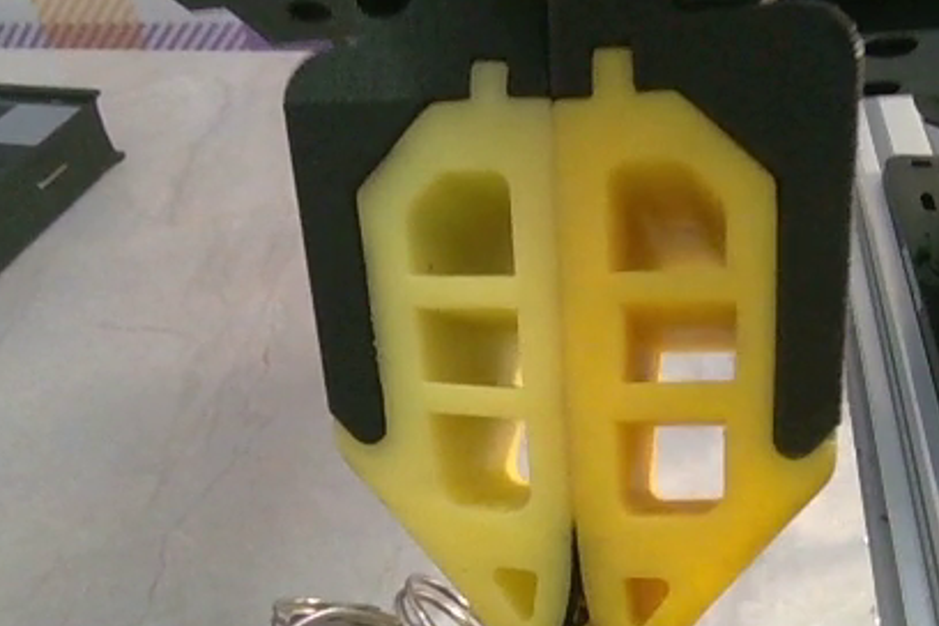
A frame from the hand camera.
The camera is 26 cm above the work surface.
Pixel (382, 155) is 22 cm above the work surface.
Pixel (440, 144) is 22 cm above the work surface.
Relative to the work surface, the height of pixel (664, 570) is 18 cm.
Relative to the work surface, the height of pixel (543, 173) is 22 cm.
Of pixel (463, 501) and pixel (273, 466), pixel (463, 501) is higher.
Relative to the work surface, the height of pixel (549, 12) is 23 cm.
